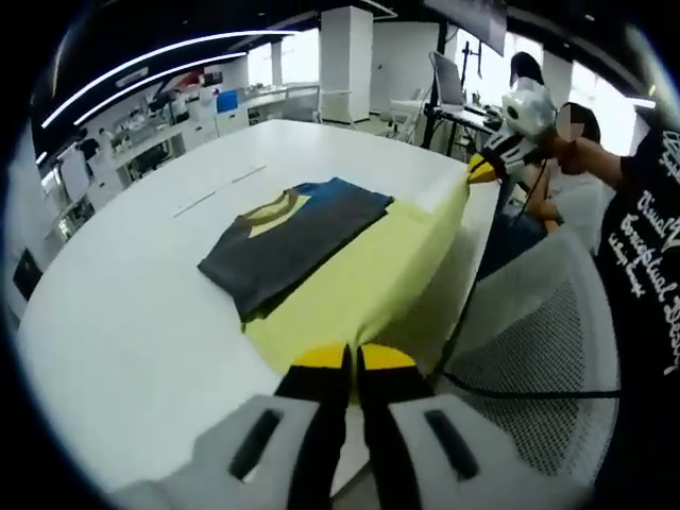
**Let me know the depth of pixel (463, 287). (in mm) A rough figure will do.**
288 mm

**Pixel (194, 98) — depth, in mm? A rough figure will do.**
3764 mm

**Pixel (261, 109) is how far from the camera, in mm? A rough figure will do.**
2778 mm

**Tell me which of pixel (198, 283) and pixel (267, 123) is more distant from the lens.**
pixel (267, 123)

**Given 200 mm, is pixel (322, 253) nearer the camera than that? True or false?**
false

